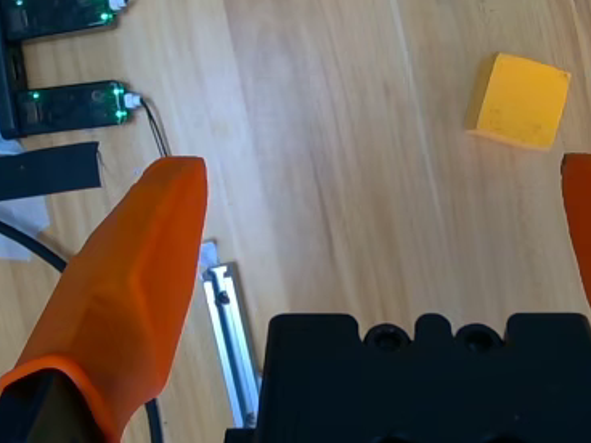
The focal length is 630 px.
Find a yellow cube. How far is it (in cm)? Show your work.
Location: (521, 100)
Edge pixels: (506, 143), (530, 59)
Apparent span = sqrt((530 - 506)^2 + (143 - 59)^2) = 87 px
Physical span ≈ 4.2 cm
Depth = focal length * physical span / apparent span = 630 * 4.2 / 87 = 30.4 cm
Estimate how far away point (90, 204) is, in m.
0.339
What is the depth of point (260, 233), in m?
0.343
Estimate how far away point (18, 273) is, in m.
0.339
